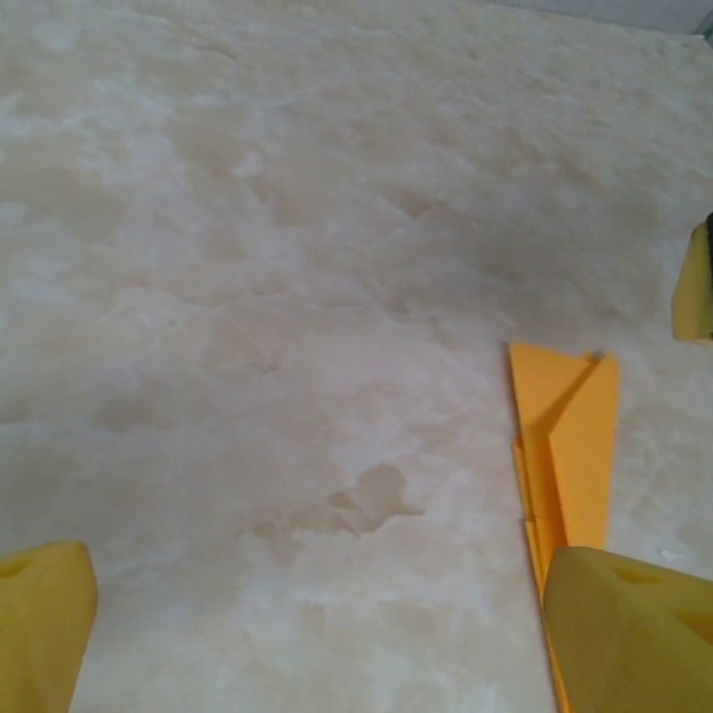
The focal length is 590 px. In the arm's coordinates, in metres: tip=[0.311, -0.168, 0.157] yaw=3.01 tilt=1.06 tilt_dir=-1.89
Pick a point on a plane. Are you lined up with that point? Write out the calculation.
Plane: at (566, 447)
Going straight down, the gripper lands at: (190, 663)
Offset right in the image ≈ 0.170 m
Offset up in the image ≈ 0.099 m
Image right, in the arm's axes = (cos(yaw), sin(yaw)) = (cos(3.01), sin(3.01)) = (-0.991, 0.131)
Image up, in the arm's axes = (-sin(yaw), cos(yaw)) = (-0.131, -0.991)
Move = offset right × image right + offset up × image up = 0.170 × (-0.991, 0.131) + 0.099 × (-0.131, -0.991) = (-0.181, -0.076) m
Goal = tip + move = (0.311, -0.168) + (-0.181, -0.076) = (0.130, -0.244) m
Distance to move = √((-0.181)² + (-0.076)²) = 0.196 m
Lined up (within 0.02 m)? 0.196 ≥ 0.02, so no
